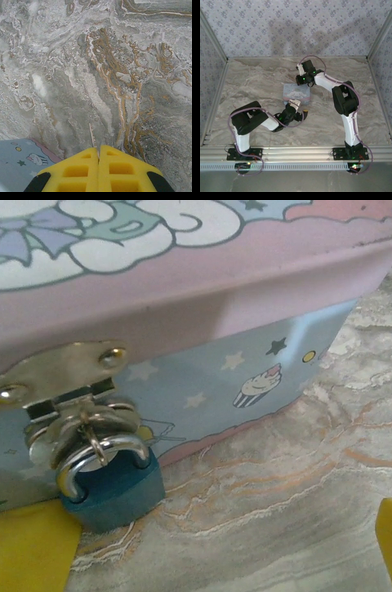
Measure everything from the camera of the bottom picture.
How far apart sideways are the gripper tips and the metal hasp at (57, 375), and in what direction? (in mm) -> 28 to the left
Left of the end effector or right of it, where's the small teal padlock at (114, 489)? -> left
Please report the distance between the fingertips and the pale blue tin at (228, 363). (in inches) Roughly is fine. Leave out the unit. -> 2
